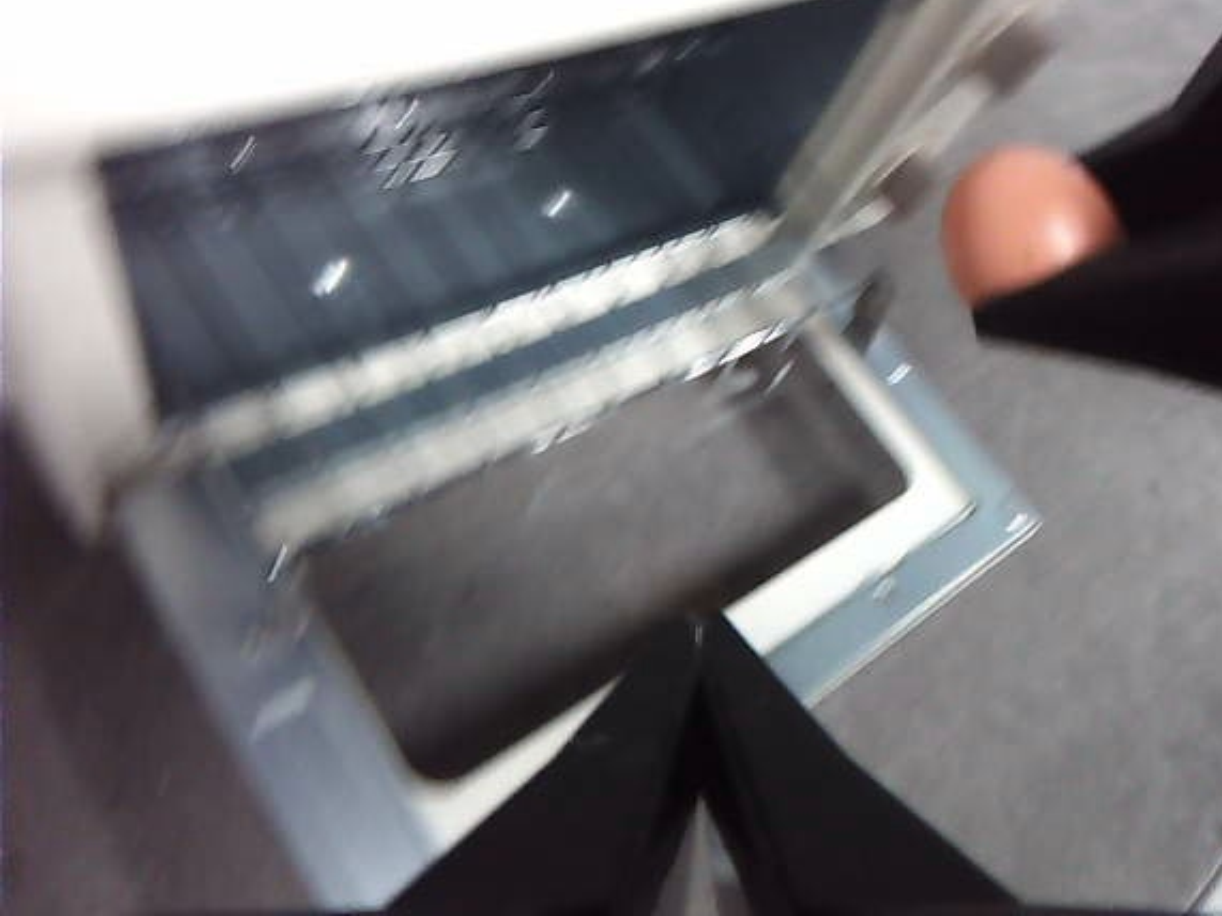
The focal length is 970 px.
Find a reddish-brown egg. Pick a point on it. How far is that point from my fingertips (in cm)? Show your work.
Where the fingertips would meet: pixel (708, 637), depth: about 12.3 cm
Reddish-brown egg: pixel (1024, 215), depth: about 23.1 cm
Ahead = object depth - fingertip depth = 23.1 - 12.3 = 10.8 cm
Right of the fingertips: about 7.6 cm
Down from the fingertips: about -7.4 cm
Distance = sqrt(ahead^2 + right^2 + down^2) = sqrt(10.8^2 + 7.6^2 + (-7.4)^2) = 15.1 cm
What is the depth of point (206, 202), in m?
0.351
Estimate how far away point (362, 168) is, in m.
0.378
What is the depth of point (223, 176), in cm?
35.6
